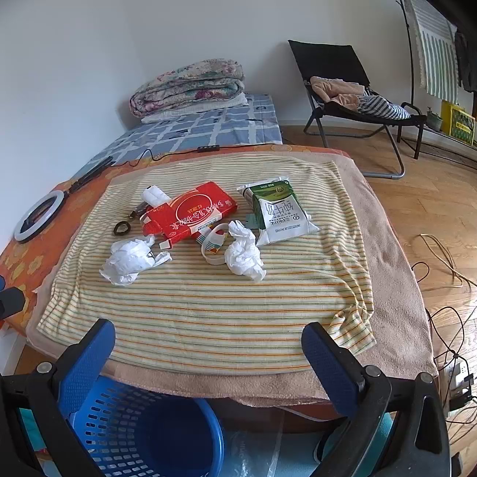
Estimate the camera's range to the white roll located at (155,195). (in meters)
0.403 m
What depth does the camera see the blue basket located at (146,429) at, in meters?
0.398 m
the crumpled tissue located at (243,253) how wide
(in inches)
1.8 in
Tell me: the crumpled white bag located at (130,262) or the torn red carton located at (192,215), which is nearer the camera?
the crumpled white bag
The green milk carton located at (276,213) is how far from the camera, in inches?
12.5 in
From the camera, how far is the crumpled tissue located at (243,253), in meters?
0.279 m
